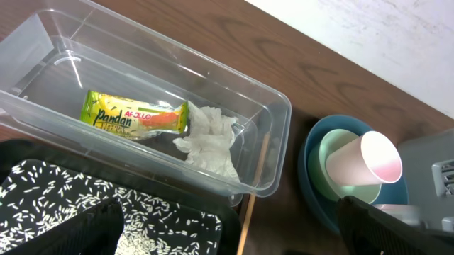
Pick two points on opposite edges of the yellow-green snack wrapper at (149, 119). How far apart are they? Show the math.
Actual size ≈ 12.7 cm
Endpoints: (81, 111), (186, 124)
Size in the image = √((186 - 81)² + (124 - 111)²) = 106 px
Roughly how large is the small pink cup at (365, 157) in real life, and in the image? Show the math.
Actual size ≈ 10.5 cm
Endpoints: (327, 161), (398, 155)
Size in the image = √((398 - 327)² + (161 - 155)²) = 71 px
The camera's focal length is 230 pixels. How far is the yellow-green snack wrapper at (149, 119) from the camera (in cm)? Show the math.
Distance = focal length · actual size / size in the image = 230 · 12.7 / 106 = 27.6 cm
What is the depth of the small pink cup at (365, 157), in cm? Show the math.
Distance = focal length · actual size / size in the image = 230 · 10.5 / 71 = 34.0 cm
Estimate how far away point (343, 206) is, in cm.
9.3
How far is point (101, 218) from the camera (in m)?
0.080
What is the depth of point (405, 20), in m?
0.449
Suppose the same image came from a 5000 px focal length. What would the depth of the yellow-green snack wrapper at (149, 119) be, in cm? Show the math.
Distance = focal length · actual size / size in the image = 5000 · 12.7 / 106 = 599.1 cm
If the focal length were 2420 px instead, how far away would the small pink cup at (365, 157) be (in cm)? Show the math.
Distance = focal length · actual size / size in the image = 2420 · 10.5 / 71 = 357.9 cm
